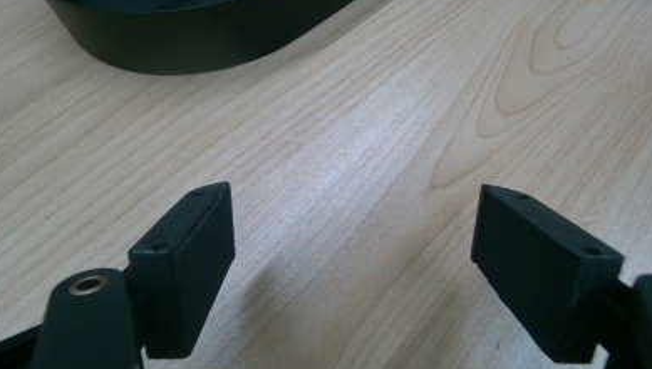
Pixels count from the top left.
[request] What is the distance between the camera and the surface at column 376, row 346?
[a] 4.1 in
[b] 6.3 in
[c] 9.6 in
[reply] a
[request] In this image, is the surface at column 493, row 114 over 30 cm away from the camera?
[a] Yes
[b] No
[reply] b
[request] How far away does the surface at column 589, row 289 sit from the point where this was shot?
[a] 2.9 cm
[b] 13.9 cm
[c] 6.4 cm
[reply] c
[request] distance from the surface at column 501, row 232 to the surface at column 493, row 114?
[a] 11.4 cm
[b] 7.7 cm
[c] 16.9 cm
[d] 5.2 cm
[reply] b
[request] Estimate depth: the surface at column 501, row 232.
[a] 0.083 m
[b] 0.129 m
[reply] a
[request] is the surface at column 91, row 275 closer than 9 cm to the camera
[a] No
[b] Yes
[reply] b
